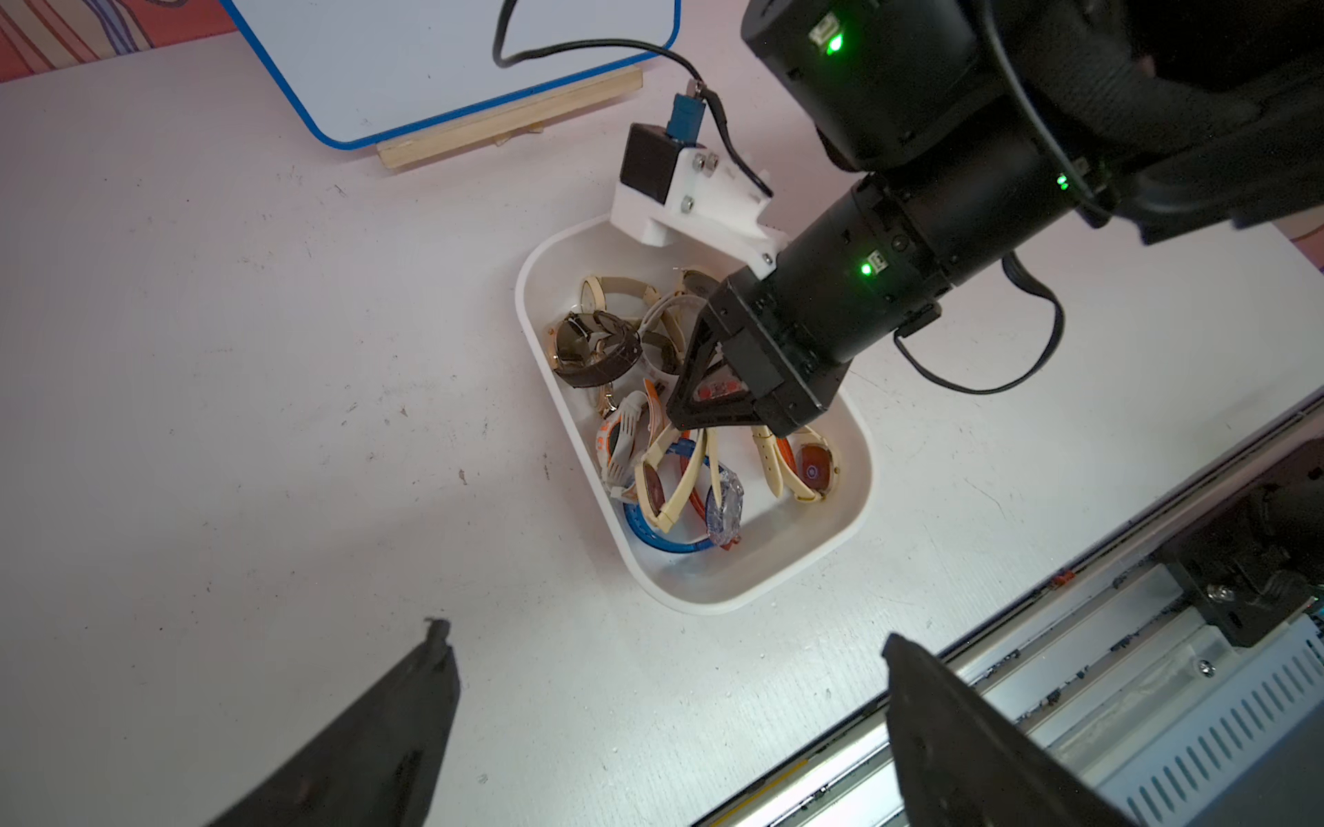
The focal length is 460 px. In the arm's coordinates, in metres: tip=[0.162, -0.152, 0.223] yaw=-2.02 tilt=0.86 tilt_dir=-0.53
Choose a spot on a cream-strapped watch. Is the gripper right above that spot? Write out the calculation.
Cream-strapped watch: pixel (654, 480)
Spot straight below the gripper: (634, 627)
Offset right in the image ≈ 0.011 m
Offset up in the image ≈ 0.083 m
Image right, in the arm's axes = (cos(yaw), sin(yaw)) = (cos(-2.02), sin(-2.02)) = (-0.434, -0.901)
Image up, in the arm's axes = (-sin(yaw), cos(yaw)) = (0.901, -0.434)
Move = offset right × image right + offset up × image up = 0.011 × (-0.434, -0.901) + 0.083 × (0.901, -0.434) = (0.070, -0.046) m
Target = tip + move = (0.162, -0.152) + (0.070, -0.046) = (0.232, -0.198) m
Length of the move = √(0.070² + (-0.046)²) = 0.084 m
Lined up (within 0.02 m)? 0.084 ≥ 0.02, so no
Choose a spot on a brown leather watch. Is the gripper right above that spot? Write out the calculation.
Brown leather watch: pixel (594, 349)
Spot straight below the gripper: (634, 627)
Offset right in the image ≈ -0.032 m
Offset up in the image ≈ 0.167 m
Image right, in the arm's axes = (cos(yaw), sin(yaw)) = (cos(-2.02), sin(-2.02)) = (-0.434, -0.901)
Image up, in the arm's axes = (-sin(yaw), cos(yaw)) = (0.901, -0.434)
Move = offset right × image right + offset up × image up = -0.032 × (-0.434, -0.901) + 0.167 × (0.901, -0.434) = (0.164, -0.044) m
Target = tip + move = (0.162, -0.152) + (0.164, -0.044) = (0.326, -0.196) m
Length of the move = √(0.164² + (-0.044)²) = 0.170 m
Lined up (within 0.02 m)? 0.170 ≥ 0.02, so no
